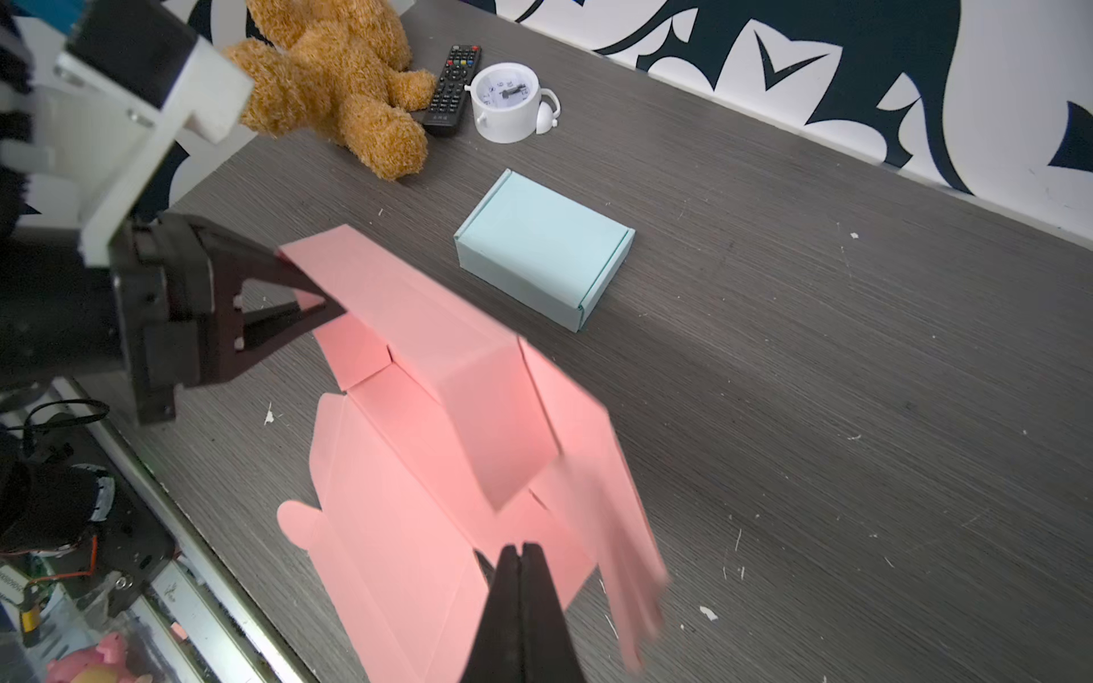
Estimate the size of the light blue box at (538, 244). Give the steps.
Physical size ≈ 15.9 cm
Endpoints: (474, 208), (607, 283)
Size in the image = √((607 − 474)² + (283 − 208)²) = 153 px
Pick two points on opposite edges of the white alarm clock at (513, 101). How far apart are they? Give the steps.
Physical size ≈ 9.5 cm
Endpoints: (501, 63), (525, 137)
Size in the image = √((525 − 501)² + (137 − 63)²) = 78 px
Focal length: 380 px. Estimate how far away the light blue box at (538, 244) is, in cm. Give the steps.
Distance from the camera = focal length × physical size / size in the image = 380 × 15.9 / 153 = 39.5 cm
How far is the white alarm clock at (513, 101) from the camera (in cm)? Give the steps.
Distance from the camera = focal length × physical size / size in the image = 380 × 9.5 / 78 = 46.3 cm
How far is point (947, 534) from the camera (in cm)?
29.8
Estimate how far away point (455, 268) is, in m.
0.42
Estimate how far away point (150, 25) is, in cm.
13.4
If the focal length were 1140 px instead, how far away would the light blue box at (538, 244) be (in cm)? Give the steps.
Distance from the camera = focal length × physical size / size in the image = 1140 × 15.9 / 153 = 118.5 cm
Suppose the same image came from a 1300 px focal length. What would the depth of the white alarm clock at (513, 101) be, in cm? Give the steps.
Distance from the camera = focal length × physical size / size in the image = 1300 × 9.5 / 78 = 158.3 cm
